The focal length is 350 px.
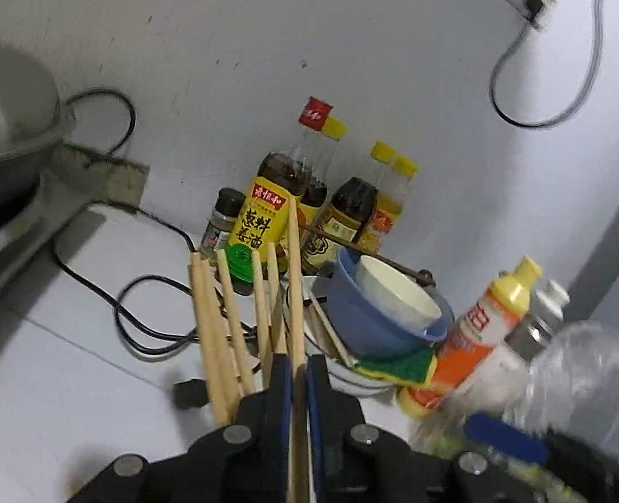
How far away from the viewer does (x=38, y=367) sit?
8.72 inches

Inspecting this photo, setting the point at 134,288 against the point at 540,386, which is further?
the point at 134,288

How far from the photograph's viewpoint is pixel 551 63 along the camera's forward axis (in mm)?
458

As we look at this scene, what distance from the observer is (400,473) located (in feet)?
0.21

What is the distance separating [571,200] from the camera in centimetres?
60.0

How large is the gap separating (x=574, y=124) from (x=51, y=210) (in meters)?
0.85

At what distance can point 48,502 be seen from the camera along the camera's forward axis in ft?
0.46

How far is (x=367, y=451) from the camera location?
0.232 feet

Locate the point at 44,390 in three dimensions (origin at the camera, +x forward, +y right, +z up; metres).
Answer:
(0.210, -0.217, -0.111)

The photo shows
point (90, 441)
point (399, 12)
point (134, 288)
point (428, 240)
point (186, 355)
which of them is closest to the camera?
point (90, 441)

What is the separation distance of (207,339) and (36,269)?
0.31 meters

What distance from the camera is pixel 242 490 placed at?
6.1 centimetres

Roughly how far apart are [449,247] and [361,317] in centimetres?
33.5

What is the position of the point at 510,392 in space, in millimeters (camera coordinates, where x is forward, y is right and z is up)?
(317, 223, -150)

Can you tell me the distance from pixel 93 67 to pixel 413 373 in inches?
22.85

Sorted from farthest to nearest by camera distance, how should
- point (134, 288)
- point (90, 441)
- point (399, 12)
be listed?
1. point (399, 12)
2. point (134, 288)
3. point (90, 441)

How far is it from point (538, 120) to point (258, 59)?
49.4 cm

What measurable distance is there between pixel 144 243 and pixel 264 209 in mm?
185

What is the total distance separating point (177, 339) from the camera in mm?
333

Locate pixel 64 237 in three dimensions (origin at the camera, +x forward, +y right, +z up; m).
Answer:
(0.371, -0.313, 0.024)

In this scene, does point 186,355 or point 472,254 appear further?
point 472,254

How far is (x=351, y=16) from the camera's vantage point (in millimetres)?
412

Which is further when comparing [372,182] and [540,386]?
[372,182]
